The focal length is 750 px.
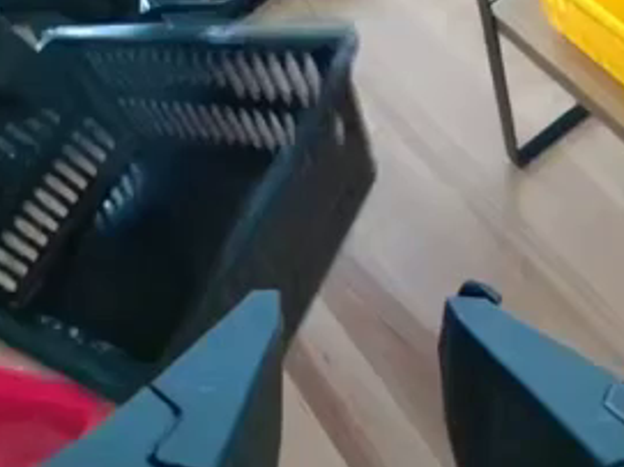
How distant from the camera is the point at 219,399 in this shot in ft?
0.234

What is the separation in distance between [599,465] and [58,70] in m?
0.261

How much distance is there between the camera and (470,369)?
9.1cm

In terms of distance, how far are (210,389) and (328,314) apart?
0.403 meters

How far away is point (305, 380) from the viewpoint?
46.4cm

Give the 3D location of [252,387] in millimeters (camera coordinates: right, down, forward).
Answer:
(-6, 15, 74)

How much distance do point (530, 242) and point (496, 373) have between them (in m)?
0.393

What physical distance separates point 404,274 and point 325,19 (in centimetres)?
21.4

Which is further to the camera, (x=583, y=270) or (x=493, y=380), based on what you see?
(x=583, y=270)

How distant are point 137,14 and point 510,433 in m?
0.510

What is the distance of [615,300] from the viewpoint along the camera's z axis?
1.426 ft

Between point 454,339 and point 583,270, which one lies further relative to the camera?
point 583,270

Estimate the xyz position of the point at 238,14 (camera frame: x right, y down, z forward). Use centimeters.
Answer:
(-5.8, -17.3, 57.9)

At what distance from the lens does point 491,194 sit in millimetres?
477

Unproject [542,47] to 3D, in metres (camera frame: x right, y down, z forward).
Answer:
(0.104, -0.085, 0.335)

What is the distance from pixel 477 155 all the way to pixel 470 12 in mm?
115

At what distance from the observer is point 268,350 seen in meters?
0.084

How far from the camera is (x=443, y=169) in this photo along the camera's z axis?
49.2cm

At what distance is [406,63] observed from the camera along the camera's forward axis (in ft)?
1.737

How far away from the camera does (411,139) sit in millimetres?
506
